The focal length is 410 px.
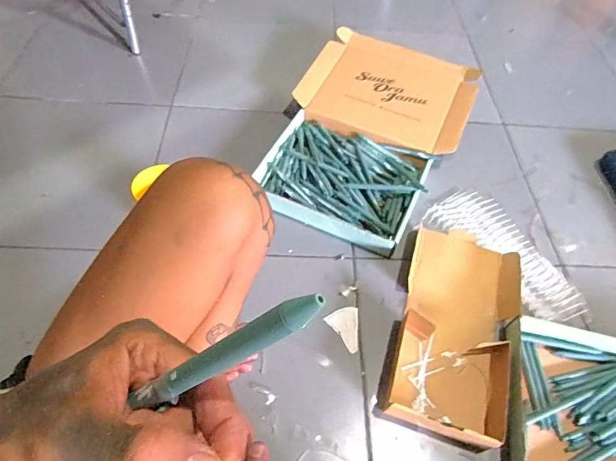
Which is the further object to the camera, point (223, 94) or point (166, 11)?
point (166, 11)

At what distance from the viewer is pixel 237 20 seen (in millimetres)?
1201

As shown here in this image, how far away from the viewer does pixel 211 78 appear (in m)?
1.07

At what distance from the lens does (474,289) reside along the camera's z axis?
2.415ft

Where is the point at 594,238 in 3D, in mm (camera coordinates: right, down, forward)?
(566, 16, 817)

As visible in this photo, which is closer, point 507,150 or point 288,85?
point 507,150

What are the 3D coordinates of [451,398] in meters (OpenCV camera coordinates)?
(0.217, 0.254, 0.624)

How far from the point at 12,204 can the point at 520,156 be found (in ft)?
3.47

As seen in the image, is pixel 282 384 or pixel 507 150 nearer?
pixel 282 384

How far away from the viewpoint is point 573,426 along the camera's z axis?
60.4 cm

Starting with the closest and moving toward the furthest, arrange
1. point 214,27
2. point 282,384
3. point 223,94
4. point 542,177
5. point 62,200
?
1. point 282,384
2. point 62,200
3. point 542,177
4. point 223,94
5. point 214,27

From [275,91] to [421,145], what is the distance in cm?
40.3

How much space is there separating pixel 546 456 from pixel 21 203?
97.7 centimetres

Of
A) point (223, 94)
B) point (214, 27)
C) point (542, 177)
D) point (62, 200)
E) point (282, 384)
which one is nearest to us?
point (282, 384)

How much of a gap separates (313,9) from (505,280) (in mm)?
951

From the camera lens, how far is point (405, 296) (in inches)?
28.31

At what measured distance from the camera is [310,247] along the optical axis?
2.510 ft

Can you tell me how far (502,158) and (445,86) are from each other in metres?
0.21

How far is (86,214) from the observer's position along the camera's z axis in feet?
2.52

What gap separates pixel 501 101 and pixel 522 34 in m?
0.34

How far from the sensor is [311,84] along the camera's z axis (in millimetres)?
939

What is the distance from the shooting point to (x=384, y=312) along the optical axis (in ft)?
2.32

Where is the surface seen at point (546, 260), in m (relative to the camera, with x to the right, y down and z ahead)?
(0.449, 0.056, 0.776)
